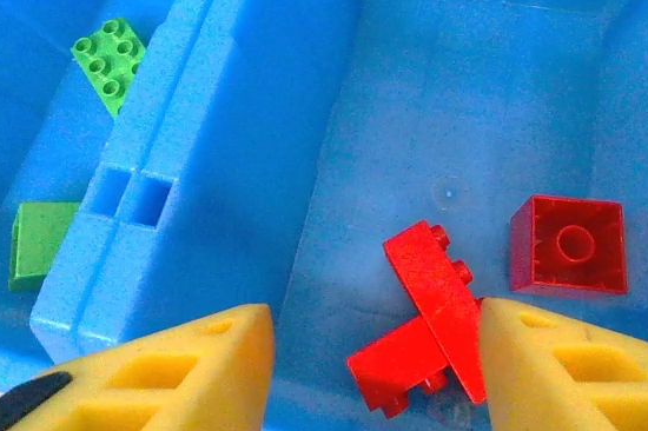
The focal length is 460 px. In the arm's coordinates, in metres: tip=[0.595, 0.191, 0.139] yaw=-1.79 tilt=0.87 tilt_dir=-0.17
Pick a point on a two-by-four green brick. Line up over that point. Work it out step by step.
Two-by-four green brick: at (108, 55)
Going straight down, the gripper lands at: (390, 337)
Gap right in the image ≈ -0.140 m
Gap up in the image ≈ 0.135 m
Image right, in the arm's axes = (cos(yaw), sin(yaw)) = (cos(-1.79), sin(-1.79)) = (-0.217, -0.976)
Image up, in the arm's axes = (-sin(yaw), cos(yaw)) = (0.976, -0.217)
Move = gap right × image right + gap up × image up = -0.140 × (-0.217, -0.976) + 0.135 × (0.976, -0.217) = (0.162, 0.107) m
Target = tip + move = (0.595, 0.191) + (0.162, 0.107) = (0.757, 0.298) m
Length of the move = √(0.162² + 0.107²) = 0.194 m
Lined up before the move (within 0.02 m)? 0.194 ≥ 0.02, so no
